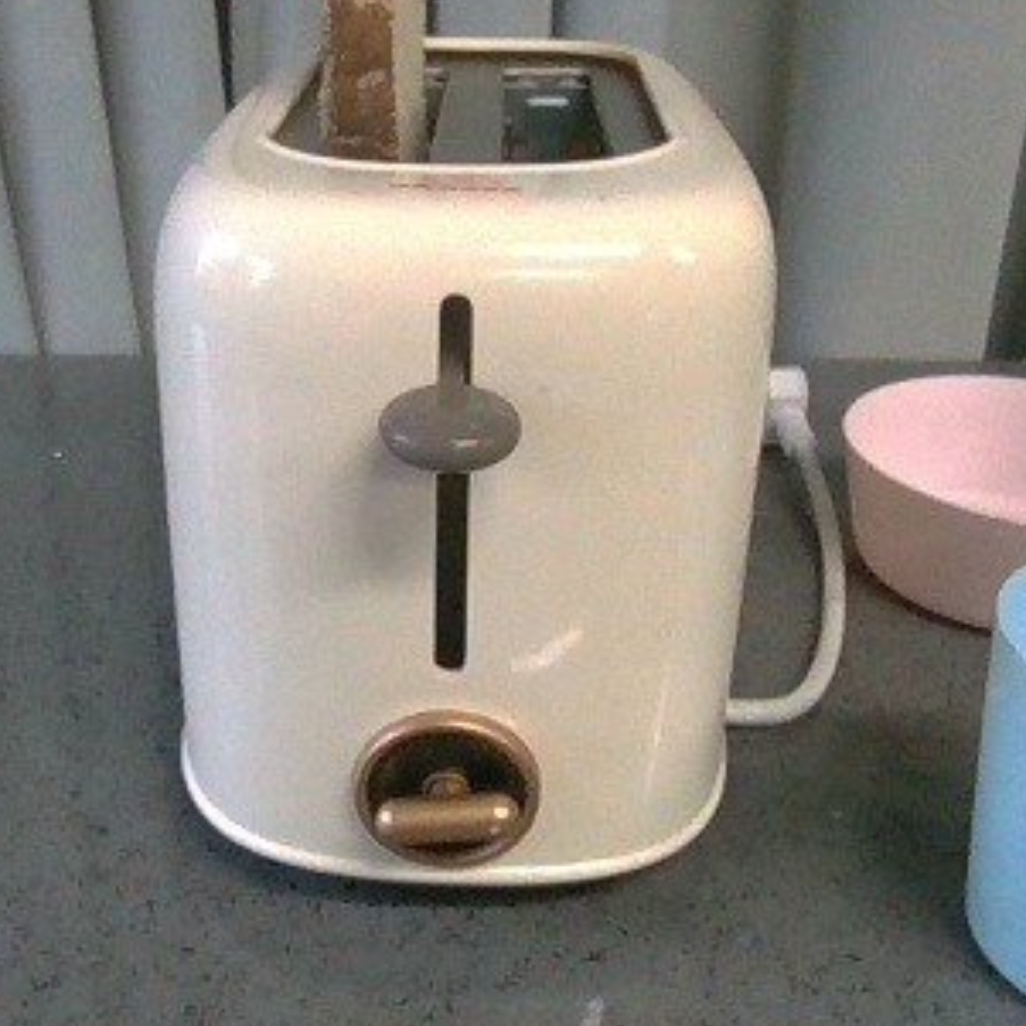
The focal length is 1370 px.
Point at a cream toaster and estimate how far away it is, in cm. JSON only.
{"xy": [465, 380], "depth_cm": 24.4}
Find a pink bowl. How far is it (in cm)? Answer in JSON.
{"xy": [979, 475], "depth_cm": 48.4}
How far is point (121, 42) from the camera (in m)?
0.56
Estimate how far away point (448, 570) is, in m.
0.26
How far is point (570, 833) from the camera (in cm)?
29.4
